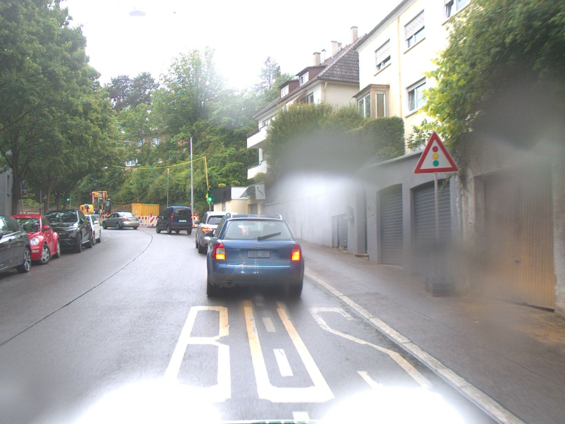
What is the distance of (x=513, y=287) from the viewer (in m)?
9.34

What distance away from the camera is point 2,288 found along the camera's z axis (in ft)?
37.7

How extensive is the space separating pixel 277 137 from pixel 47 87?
14.8 m

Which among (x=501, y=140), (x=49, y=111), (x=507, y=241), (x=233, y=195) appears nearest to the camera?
(x=501, y=140)

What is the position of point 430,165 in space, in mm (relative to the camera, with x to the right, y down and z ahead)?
(2732, -818, 10590)

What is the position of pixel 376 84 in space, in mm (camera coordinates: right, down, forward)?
(5190, -6734, 31646)

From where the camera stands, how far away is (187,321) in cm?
783

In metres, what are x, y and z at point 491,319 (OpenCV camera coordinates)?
(2.82, 1.39, 7.81)

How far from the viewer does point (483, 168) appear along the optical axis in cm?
1013

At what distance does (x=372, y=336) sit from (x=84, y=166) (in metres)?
30.9

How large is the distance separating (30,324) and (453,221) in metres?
7.74

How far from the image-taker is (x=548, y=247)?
332 inches

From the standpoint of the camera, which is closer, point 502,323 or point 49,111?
point 502,323

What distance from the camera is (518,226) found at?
9.31 meters

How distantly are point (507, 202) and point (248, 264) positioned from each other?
14.6ft

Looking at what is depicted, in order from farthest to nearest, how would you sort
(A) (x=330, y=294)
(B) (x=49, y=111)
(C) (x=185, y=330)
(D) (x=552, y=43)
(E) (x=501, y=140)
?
(B) (x=49, y=111)
(A) (x=330, y=294)
(E) (x=501, y=140)
(C) (x=185, y=330)
(D) (x=552, y=43)

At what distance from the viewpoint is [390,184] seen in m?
15.3

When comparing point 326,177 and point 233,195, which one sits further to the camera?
point 233,195

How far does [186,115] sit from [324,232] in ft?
159

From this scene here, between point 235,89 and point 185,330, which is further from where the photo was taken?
point 235,89

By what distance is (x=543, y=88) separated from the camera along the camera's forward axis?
23.4 feet

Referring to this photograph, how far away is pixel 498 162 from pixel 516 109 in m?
1.76

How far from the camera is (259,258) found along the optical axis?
9.44m
